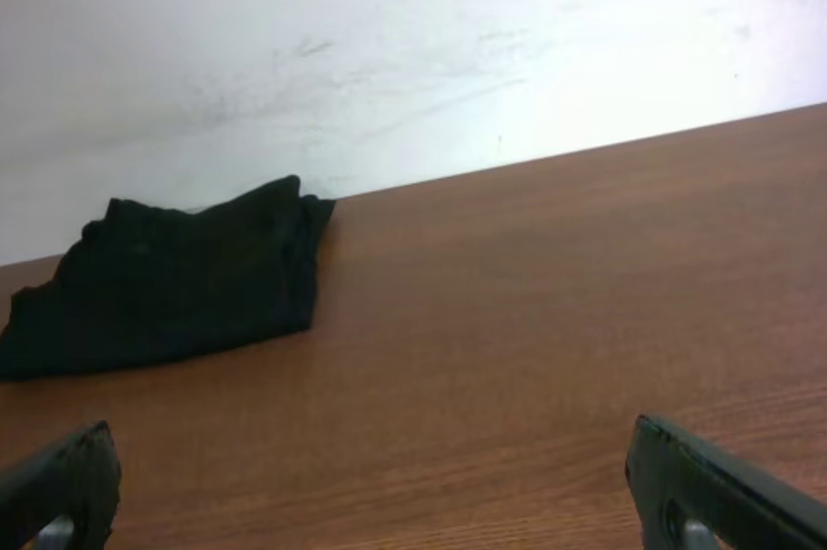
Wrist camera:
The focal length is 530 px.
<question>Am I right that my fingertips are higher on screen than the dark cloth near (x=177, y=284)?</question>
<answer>No.</answer>
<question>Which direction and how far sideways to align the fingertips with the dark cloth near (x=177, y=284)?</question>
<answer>It comes to 18.6 cm left.</answer>
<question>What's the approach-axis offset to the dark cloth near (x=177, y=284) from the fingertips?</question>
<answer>I'd say 35.7 cm.</answer>
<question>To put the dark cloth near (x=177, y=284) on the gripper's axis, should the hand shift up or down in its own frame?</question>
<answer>The gripper should go down.</answer>
